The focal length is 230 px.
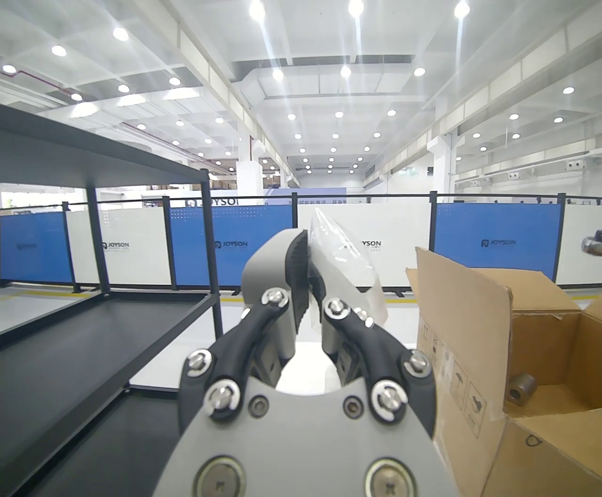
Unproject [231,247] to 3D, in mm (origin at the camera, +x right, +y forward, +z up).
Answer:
(-846, 2523, 14)

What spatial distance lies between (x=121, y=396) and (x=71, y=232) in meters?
3.035

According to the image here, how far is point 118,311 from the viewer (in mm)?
565

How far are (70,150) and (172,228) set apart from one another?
102.06 inches

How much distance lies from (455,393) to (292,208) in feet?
7.415

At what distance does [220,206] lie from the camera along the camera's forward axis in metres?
2.477

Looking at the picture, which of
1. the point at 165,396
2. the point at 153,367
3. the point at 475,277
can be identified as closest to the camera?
the point at 475,277

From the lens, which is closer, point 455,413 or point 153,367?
point 455,413

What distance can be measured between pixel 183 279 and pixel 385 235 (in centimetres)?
236.5

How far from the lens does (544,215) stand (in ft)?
7.367

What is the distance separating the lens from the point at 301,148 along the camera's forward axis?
23.554ft

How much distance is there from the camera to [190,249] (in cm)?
255.4

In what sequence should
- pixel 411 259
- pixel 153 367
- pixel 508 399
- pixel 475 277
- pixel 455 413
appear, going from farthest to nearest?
pixel 411 259
pixel 153 367
pixel 508 399
pixel 455 413
pixel 475 277

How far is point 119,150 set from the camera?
322 mm

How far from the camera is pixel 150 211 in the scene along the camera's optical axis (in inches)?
99.00

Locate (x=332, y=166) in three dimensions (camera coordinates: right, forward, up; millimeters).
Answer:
(840, 7443, 2723)

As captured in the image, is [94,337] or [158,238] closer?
[94,337]

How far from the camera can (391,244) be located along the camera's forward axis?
2.423 metres

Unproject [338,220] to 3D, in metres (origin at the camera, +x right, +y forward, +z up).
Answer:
(0.343, 2.416, 0.295)

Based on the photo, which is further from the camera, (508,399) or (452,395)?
(508,399)

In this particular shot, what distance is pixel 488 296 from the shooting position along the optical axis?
19.9 centimetres

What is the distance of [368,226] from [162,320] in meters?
2.186

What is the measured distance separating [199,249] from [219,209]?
1.689 feet
